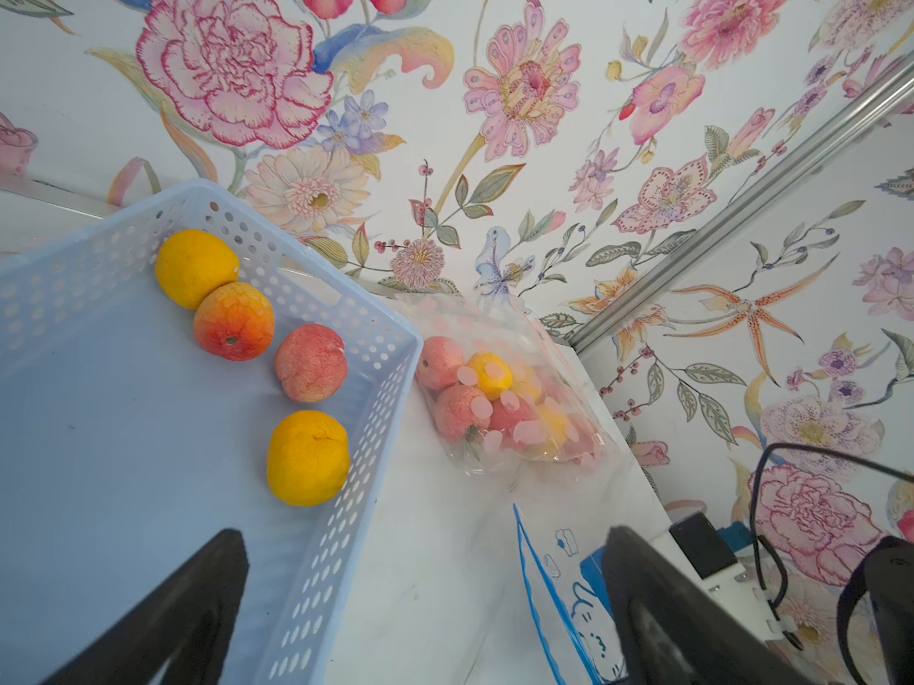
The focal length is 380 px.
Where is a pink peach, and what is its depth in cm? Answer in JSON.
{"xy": [464, 410], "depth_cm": 41.2}
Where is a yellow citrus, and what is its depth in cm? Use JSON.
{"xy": [197, 260], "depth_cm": 32.0}
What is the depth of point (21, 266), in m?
0.222
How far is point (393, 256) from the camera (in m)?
0.569
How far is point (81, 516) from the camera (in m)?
0.231
